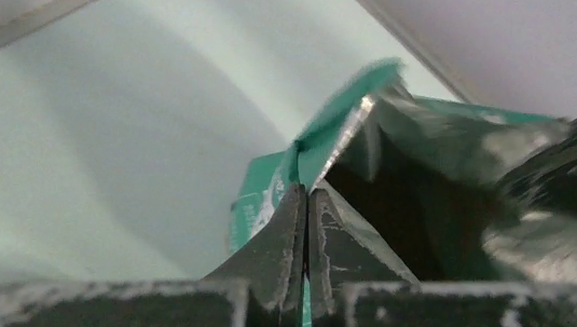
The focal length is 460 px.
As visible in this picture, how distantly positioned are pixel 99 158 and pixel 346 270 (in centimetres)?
43.8

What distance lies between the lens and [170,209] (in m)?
0.47

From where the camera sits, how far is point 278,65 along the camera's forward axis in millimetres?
570

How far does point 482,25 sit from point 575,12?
120 millimetres

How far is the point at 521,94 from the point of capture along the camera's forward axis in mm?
648

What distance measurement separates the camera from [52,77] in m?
0.49

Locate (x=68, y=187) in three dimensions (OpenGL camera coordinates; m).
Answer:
(-0.209, -0.022, -0.455)

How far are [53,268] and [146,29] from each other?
27.5cm

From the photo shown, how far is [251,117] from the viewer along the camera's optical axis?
53.4 centimetres

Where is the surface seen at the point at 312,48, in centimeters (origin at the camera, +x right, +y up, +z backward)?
(3.1, 15.0, -59.3)

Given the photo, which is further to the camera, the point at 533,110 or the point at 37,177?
the point at 533,110

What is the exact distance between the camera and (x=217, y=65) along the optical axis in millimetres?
546

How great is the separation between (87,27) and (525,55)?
0.55 metres

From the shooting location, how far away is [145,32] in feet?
1.76

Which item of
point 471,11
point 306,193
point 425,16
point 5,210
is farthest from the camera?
point 425,16

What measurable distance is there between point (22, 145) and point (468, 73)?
0.59 metres

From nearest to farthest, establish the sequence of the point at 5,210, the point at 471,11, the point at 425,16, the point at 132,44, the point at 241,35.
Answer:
1. the point at 5,210
2. the point at 132,44
3. the point at 241,35
4. the point at 471,11
5. the point at 425,16

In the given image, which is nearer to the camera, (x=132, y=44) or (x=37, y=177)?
(x=37, y=177)

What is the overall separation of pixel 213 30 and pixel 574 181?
480 millimetres

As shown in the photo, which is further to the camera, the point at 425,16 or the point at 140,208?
the point at 425,16

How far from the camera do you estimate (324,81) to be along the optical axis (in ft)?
1.90

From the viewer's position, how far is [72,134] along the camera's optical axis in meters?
0.47

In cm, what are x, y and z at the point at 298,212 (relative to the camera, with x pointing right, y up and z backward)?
(0.3, -1.2, -11.8)
